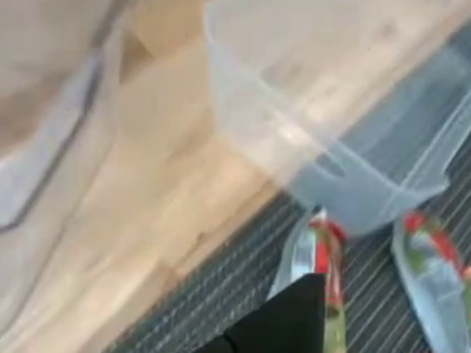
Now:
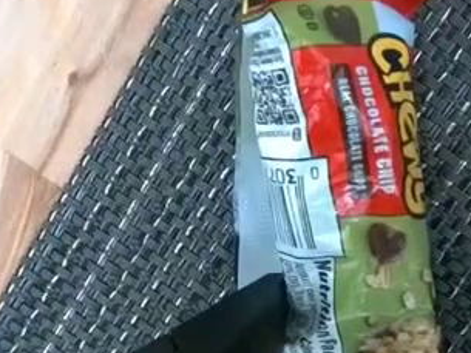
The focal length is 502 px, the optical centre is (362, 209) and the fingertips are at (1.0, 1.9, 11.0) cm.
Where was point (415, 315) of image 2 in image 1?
[342, 338]
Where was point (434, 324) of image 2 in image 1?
[347, 345]
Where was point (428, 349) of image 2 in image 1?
out of view
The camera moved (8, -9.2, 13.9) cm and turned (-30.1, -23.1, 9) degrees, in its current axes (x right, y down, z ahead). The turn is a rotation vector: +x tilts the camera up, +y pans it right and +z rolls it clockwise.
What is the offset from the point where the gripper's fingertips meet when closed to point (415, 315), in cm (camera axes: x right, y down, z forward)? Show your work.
Same point in image 1: (342, 338)
Lens distortion: small
With the camera's turn undone = (342, 338) rotated by (30.1, 23.1, -9) degrees = (558, 49)
Disparity in y = 49 − 315 = -266 px
Pixels from centre = 49 − 209 = -160 px
Depth = (focal length × move down − pixels from centre × move ahead) / disparity = (502 × (-9.2) − (-160) × 13.9) / (-266) = (-4618.4 − (-2224)) / (-266) = -2394.4 / (-266) = 9.0 cm
Right of the camera = (x − centre x) × depth / focal length = (415 − 362) × 9.0 / 502 = 1.0 cm
Down from the camera = (y − centre y) × depth / focal length = (315 − 209) × 9.0 / 502 = 1.9 cm
Offset = (right, down, depth) − fingertips = (1.0, 1.9, 9.0) − (1.0, 1.9, 11.0) = (0.0, 0.0, -2.0) cm
Is that point where the fingertips would close? yes
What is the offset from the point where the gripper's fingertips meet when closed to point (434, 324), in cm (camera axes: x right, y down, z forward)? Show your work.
Same point in image 1: (347, 345)
Lens distortion: small
With the camera's turn undone = (347, 345) rotated by (30.1, 23.1, -9) degrees = (564, 55)
Disparity in y = 55 − 324 = -269 px
Pixels from centre = 55 − 209 = -154 px
Depth = (focal length × move down − pixels from centre × move ahead) / disparity = (502 × (-9.2) − (-154) × 13.9) / (-269) = (-4618.4 − (-2140.6)) / (-269) = -2477.8 / (-269) = 9.2 cm
Right of the camera = (x − centre x) × depth / focal length = (434 − 362) × 9.2 / 502 = 1.3 cm
Down from the camera = (y − centre y) × depth / focal length = (324 − 209) × 9.2 / 502 = 2.1 cm
Offset = (right, down, depth) − fingertips = (1.3, 2.1, 9.2) − (1.0, 1.9, 11.0) = (0.3, 0.2, -1.8) cm
Is that point where the fingertips would close? yes
